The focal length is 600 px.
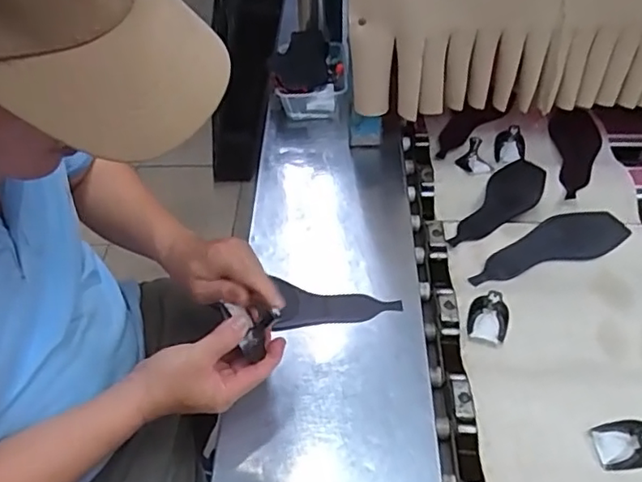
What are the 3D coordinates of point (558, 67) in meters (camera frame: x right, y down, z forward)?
(0.341, -0.249, 0.876)

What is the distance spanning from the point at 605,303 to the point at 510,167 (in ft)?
0.954

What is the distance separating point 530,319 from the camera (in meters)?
0.778

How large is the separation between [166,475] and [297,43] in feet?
2.480

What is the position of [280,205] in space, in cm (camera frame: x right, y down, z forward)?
(-6.2, -5.3, 89.0)

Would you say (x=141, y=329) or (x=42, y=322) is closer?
(x=42, y=322)

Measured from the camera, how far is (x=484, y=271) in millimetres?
841

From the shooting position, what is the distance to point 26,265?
0.543 metres

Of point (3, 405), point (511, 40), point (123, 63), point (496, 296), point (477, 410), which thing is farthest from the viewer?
point (511, 40)

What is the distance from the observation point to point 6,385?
524 millimetres

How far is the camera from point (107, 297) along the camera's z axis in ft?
2.303

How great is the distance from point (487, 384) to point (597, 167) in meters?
0.466

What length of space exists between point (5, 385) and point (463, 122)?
0.835 metres

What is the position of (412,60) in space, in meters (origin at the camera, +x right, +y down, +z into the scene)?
(0.127, -0.252, 0.840)

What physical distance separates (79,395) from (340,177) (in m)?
0.519

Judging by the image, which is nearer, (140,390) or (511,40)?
(140,390)

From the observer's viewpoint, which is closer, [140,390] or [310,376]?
[140,390]

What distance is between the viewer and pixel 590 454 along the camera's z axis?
25.68 inches

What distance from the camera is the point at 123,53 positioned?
13.53 inches

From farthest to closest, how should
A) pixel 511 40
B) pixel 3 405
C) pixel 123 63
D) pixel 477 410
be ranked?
pixel 511 40 > pixel 477 410 > pixel 3 405 > pixel 123 63

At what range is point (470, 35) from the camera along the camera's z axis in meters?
0.834

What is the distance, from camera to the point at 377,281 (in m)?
0.784

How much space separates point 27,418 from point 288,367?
11.20 inches
